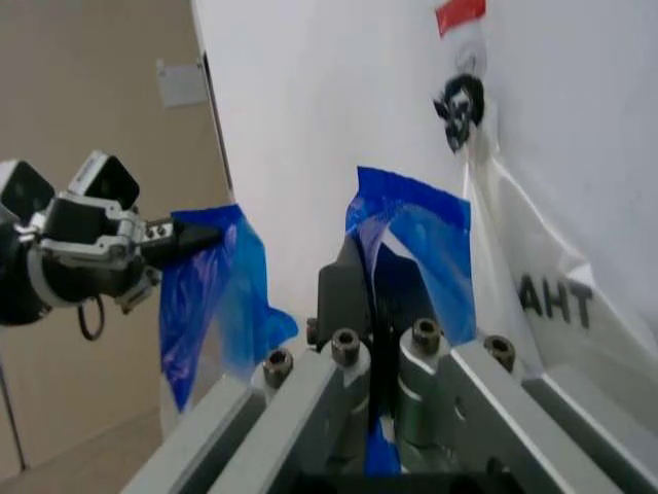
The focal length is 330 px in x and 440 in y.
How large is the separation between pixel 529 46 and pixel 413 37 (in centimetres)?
12.8

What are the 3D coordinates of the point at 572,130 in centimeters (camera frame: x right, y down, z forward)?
(22.8, -8.3, 30.2)

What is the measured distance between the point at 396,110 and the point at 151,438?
177.1 centimetres

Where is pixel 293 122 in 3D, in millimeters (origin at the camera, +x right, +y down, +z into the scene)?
(-61, -185, 647)

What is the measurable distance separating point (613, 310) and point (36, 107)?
2.472 meters

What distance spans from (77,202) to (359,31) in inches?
14.78

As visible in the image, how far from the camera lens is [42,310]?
281 mm

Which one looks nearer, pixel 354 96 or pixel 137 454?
pixel 354 96

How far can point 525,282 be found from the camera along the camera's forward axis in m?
0.349

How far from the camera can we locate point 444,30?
1.198ft

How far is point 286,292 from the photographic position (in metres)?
0.815

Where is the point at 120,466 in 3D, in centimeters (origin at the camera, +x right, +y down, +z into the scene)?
(-91.7, 72.9, 148.4)

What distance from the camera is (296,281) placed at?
2.475 feet

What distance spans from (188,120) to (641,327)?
7.802ft

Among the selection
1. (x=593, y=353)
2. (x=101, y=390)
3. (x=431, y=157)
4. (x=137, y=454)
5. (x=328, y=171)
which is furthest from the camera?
(x=101, y=390)

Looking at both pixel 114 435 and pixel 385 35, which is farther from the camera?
pixel 114 435

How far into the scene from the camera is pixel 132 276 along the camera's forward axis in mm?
264

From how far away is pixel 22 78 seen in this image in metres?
1.787

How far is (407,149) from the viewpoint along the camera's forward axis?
43.0cm

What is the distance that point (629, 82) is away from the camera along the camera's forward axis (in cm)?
26.6

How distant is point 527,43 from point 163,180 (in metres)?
2.203

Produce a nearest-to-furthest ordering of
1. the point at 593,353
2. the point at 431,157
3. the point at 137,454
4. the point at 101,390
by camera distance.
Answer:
the point at 593,353
the point at 431,157
the point at 137,454
the point at 101,390

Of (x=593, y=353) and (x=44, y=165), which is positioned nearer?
(x=593, y=353)
